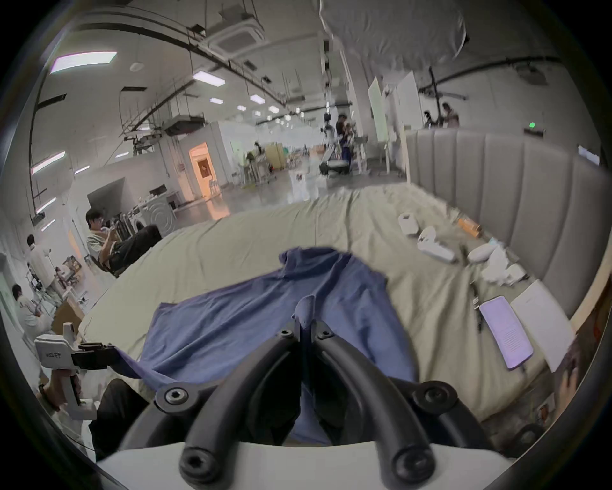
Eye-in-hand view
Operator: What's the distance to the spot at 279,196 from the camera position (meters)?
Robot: 3.438 m
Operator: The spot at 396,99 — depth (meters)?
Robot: 2.301 m
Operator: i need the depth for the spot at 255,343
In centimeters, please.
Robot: 33.3 cm
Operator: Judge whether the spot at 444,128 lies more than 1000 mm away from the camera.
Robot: no
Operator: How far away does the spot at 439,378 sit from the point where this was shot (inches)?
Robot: 7.2 in
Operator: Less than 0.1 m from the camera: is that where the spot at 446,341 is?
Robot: no
